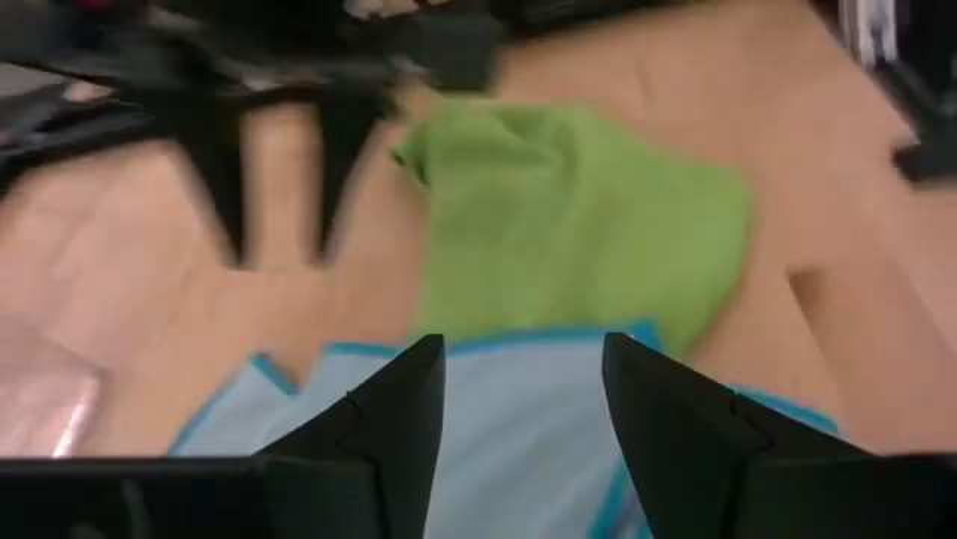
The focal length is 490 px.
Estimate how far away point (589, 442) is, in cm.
18.5
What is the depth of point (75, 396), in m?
0.300
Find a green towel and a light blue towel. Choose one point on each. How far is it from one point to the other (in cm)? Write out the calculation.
Green towel: pixel (589, 226), depth ≈ 22.4 cm
Light blue towel: pixel (533, 481), depth ≈ 18.5 cm
Offset across the image ≈ 10.5 cm
Depth offset = 22.4 - 18.5 = 3.9 cm
Straight-line distance = √(offset across the image² + depth offset²) = √(10.5² + 3.9²) = 11.2 cm
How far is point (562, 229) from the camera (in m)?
0.228
